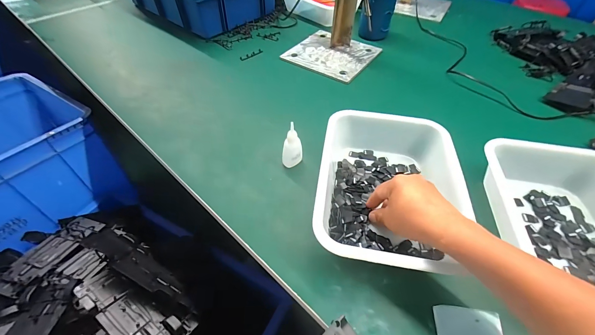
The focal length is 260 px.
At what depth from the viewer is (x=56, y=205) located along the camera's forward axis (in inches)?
27.19

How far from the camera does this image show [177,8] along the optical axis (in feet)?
2.365

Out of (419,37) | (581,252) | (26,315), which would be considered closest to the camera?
(581,252)

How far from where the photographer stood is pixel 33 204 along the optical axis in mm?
646

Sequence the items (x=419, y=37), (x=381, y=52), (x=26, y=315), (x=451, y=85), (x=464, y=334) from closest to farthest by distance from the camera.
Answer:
(x=464, y=334) < (x=26, y=315) < (x=451, y=85) < (x=381, y=52) < (x=419, y=37)

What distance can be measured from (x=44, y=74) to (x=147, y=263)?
1.631 metres

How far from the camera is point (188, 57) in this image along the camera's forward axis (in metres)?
0.683

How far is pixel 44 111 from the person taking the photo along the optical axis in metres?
0.947

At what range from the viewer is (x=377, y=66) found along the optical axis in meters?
0.647

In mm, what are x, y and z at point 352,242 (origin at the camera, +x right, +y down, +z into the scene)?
(68, 94, 331)

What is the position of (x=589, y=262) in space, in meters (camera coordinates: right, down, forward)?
(0.367, 0.120, 0.331)

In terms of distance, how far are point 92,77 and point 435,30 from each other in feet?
3.043

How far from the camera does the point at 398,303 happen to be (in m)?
0.303

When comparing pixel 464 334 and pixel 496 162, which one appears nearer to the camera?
pixel 464 334

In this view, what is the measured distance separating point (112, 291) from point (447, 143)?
0.620 meters

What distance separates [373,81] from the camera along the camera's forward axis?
1.988 ft

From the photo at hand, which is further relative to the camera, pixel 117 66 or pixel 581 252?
pixel 117 66

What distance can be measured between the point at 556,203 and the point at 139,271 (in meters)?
0.692

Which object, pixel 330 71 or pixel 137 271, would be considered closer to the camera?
pixel 137 271

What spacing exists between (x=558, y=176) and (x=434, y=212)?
30.8cm

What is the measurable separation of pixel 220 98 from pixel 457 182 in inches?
17.99

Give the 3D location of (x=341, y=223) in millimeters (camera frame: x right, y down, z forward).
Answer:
(59, 75, 354)

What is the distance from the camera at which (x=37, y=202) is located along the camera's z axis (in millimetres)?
653
